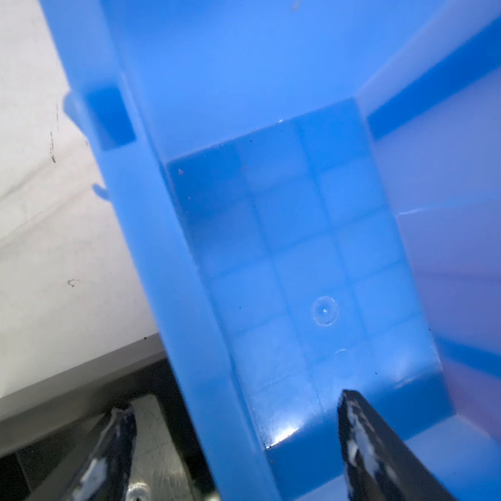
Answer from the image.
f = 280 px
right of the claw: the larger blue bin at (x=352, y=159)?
yes

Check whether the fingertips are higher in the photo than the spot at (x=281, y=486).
yes

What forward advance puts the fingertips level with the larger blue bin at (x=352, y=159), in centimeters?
11.5

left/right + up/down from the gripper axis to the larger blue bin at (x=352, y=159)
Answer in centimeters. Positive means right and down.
[8.0, -5.8]

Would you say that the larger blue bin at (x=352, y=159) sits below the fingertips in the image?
no

